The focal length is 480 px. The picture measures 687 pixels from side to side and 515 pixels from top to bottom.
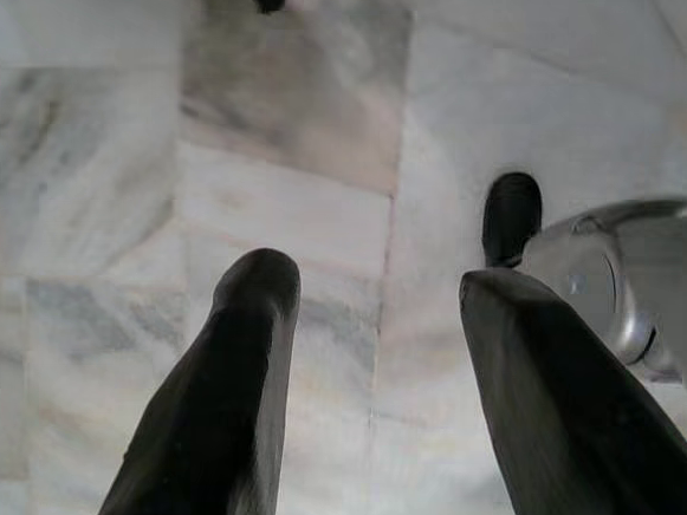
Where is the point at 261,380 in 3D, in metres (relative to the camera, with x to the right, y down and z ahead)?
(-0.011, 0.016, 0.062)

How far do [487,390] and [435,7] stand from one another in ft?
1.975

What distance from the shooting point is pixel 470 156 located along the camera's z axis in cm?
60.2

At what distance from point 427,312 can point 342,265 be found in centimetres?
12.9

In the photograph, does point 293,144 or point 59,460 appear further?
point 59,460

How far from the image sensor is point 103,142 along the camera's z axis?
672 millimetres

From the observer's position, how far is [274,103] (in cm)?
62.7

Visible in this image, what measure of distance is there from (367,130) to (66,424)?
666 millimetres

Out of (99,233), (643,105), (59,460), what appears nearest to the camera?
(643,105)

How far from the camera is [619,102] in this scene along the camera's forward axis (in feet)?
1.867

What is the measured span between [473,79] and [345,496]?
603mm

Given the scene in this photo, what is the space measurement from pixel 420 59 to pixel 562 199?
0.814ft

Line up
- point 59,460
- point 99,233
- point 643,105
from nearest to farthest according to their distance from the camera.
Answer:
1. point 643,105
2. point 99,233
3. point 59,460

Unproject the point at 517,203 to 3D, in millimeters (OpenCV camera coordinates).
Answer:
(208, -64, 571)

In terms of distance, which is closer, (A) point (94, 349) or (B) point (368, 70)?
(B) point (368, 70)

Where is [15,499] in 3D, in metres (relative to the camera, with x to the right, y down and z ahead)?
(-0.564, 0.416, 0.826)

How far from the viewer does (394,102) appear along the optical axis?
0.606 metres

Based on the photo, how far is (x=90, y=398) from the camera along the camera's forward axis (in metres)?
0.754

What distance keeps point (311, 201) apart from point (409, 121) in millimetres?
163

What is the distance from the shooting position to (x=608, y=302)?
23.3cm

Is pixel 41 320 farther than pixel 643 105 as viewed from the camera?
Yes

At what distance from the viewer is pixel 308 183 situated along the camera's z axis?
0.636m

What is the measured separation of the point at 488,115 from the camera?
1.941 feet
